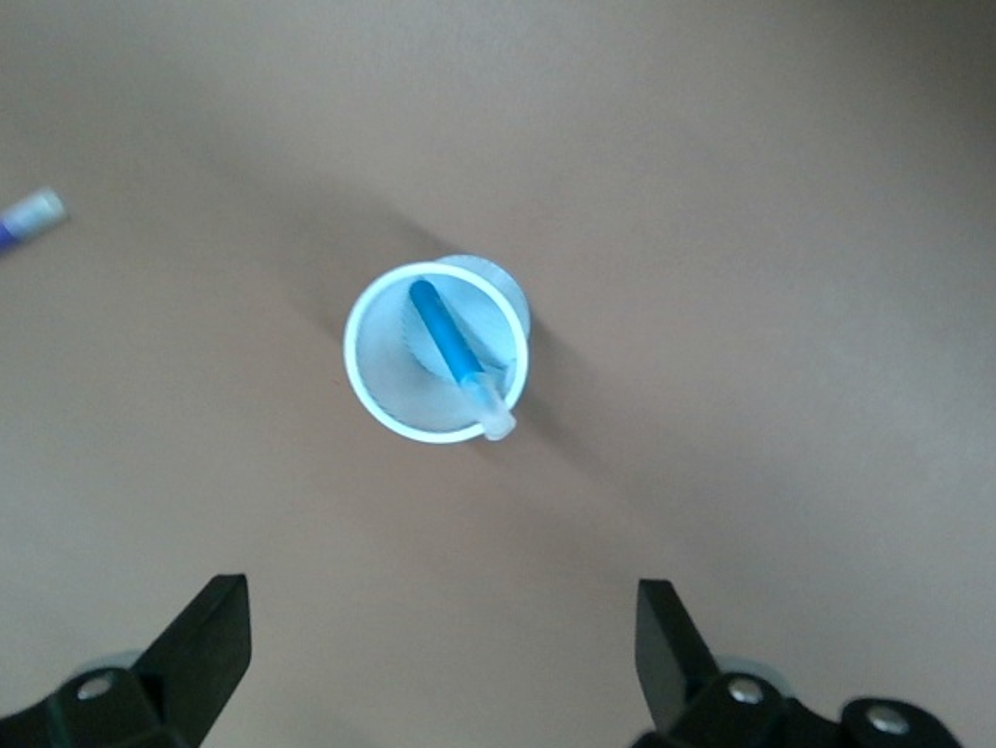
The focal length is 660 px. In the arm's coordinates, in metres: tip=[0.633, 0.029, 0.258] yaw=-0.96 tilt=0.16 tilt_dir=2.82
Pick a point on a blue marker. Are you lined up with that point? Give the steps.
Blue marker: at (38, 213)
Going straight down, the gripper lands at: (507, 417)
Error right in the picture ≈ -0.314 m
Error up in the picture ≈ 0.098 m
Picture right, in the arm's axes = (cos(yaw), sin(yaw)) = (cos(-0.96), sin(-0.96)) = (0.574, -0.819)
Picture up, in the arm's axes = (-sin(yaw), cos(yaw)) = (0.819, 0.574)
Move = error right * picture right + error up * picture up = -0.314 * (0.574, -0.819) + 0.098 * (0.819, 0.574) = (-0.100, 0.313) m
Goal = tip + move = (0.633, 0.029) + (-0.100, 0.313) = (0.533, 0.342) m
Length of the move = sqrt((-0.100)^2 + 0.313^2) = 0.329 m
Lined up (within 0.02 m)? 0.329 >= 0.02, so no
